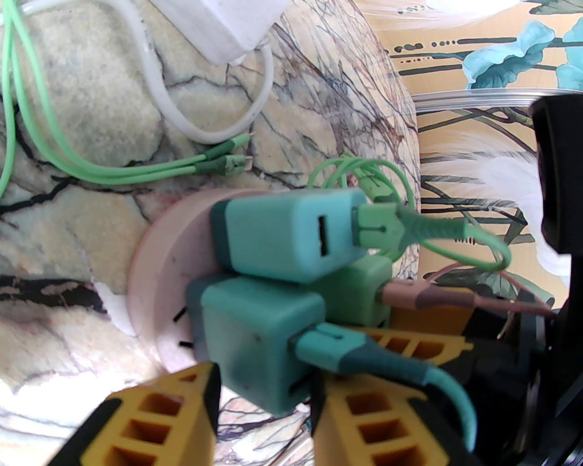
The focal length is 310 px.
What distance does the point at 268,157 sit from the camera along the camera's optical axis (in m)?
0.194

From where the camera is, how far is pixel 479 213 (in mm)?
561

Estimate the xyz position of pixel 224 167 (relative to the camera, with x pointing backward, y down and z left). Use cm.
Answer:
(-15.4, -2.9, 2.1)

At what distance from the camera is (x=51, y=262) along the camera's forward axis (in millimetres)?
93

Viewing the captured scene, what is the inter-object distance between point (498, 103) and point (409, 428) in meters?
0.801

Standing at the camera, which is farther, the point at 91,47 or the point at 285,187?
the point at 285,187

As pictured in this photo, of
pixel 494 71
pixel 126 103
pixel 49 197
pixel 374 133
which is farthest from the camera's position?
pixel 494 71

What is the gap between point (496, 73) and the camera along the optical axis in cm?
45.8

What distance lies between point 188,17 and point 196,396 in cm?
16.0

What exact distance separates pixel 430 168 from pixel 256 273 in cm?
70.3

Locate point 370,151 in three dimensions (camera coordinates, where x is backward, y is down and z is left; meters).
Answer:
(-0.347, -0.089, -0.128)

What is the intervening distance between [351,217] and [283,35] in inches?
7.46

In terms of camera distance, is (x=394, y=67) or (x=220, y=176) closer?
(x=220, y=176)

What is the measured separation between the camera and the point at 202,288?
99mm

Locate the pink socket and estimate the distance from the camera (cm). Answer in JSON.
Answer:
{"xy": [159, 255], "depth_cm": 10.4}

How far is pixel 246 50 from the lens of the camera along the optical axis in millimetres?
137

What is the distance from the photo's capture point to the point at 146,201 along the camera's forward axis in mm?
128

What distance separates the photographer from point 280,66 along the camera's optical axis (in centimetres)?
20.7
